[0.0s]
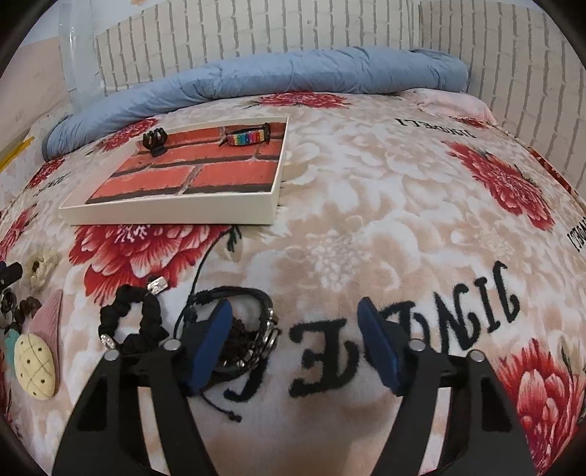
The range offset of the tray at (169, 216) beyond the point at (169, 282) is 38 millimeters.
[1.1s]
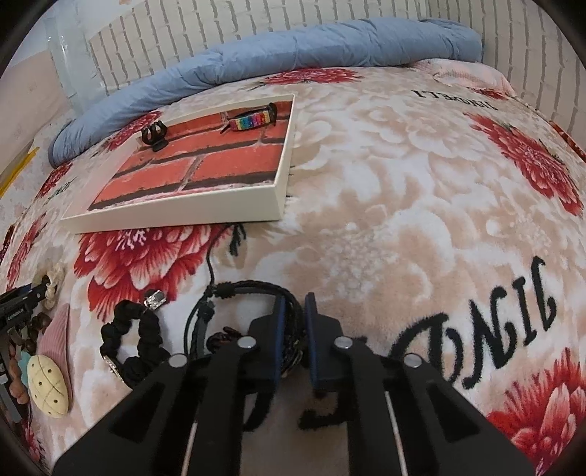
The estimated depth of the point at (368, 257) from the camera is 141 millimeters.
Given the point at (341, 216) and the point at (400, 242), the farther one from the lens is the point at (341, 216).
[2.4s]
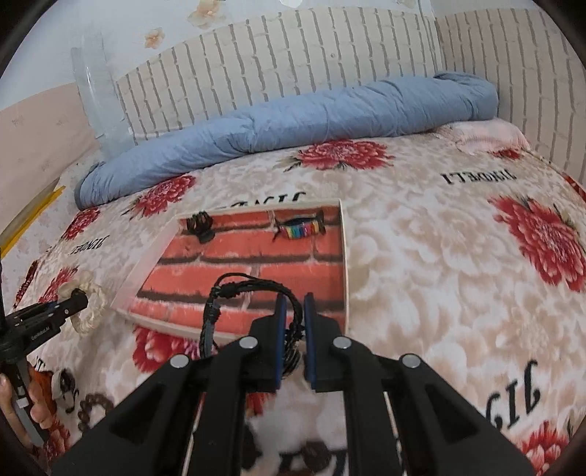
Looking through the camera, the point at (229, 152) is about 714 millimeters away.
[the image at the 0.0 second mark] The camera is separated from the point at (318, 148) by 303 millimeters.
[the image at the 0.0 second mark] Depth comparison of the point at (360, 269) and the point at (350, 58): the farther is the point at (350, 58).
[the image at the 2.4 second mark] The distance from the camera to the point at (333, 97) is 695 millimeters.
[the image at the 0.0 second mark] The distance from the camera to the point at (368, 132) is 354 millimeters.
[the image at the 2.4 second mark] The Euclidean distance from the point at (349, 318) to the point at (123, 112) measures 1492 millimeters.
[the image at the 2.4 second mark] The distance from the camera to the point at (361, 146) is 614 millimeters.
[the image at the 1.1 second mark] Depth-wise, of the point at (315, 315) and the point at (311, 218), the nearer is the point at (315, 315).
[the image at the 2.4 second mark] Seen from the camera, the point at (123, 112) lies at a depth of 878 millimeters.
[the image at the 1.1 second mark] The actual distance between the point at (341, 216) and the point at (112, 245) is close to 240 millimeters.
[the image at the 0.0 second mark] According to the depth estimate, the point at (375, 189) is 232 millimeters from the camera.
